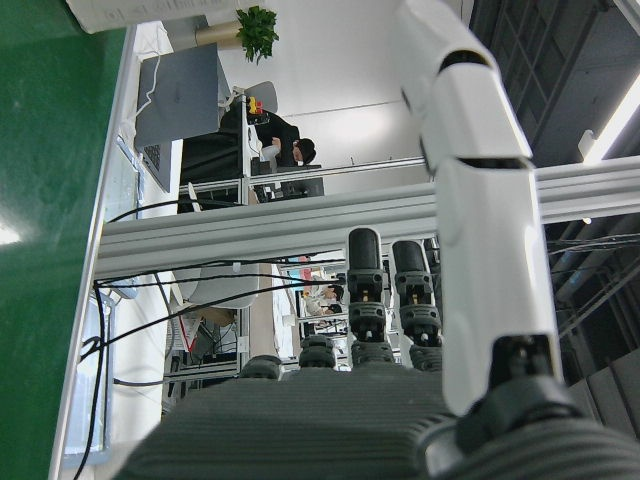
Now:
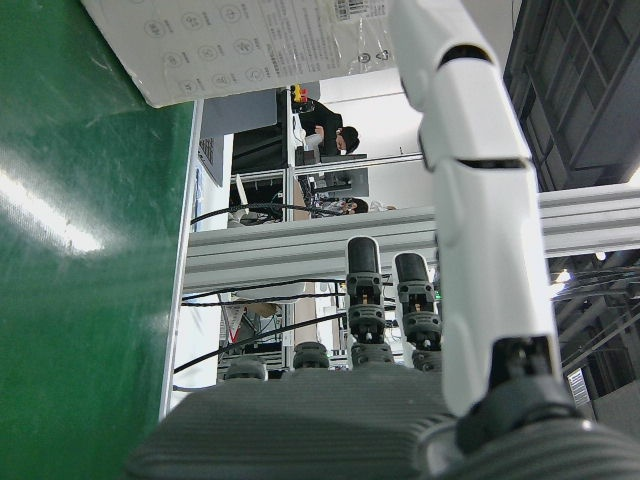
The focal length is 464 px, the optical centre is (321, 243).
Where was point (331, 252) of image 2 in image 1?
[242, 234]
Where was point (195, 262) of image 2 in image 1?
[120, 246]
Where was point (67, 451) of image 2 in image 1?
out of view
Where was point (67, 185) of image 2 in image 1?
out of view
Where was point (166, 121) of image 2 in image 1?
[80, 114]
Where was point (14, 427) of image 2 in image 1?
out of view
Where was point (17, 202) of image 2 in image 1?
out of view
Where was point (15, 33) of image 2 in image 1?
out of view
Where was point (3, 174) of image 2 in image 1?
out of view
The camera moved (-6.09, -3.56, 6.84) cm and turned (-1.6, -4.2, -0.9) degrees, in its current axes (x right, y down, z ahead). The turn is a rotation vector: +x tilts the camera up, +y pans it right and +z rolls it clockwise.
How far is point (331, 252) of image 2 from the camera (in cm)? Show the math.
Match in image 1: (242, 234)
Lens distortion: small
Without the rotation = (242, 234) rotated by (1.6, 4.2, 0.9) degrees = (277, 220)
Parallax in x = 277 - 331 = -54 px
Pixels from centre = 277 - 321 = -44 px
Depth = (focal length * move right - pixels from centre * move ahead) / parallax = (464 * (-6.09) - (-44) * 6.84) / (-54) = (-2825.76 - (-300.96)) / (-54) = -2524.8 / (-54) = 46.8 cm
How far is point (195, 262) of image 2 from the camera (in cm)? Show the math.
Match in image 1: (120, 246)
Lens distortion: small
Without the rotation = (120, 246) rotated by (1.6, 4.2, 0.9) degrees = (159, 230)
Parallax in x = 159 - 195 = -36 px
Pixels from centre = 159 - 321 = -162 px
Depth = (focal length * move right - pixels from centre * move ahead) / parallax = (464 * (-6.09) - (-162) * 6.84) / (-36) = (-2825.76 - (-1108.08)) / (-36) = -1717.68 / (-36) = 47.7 cm
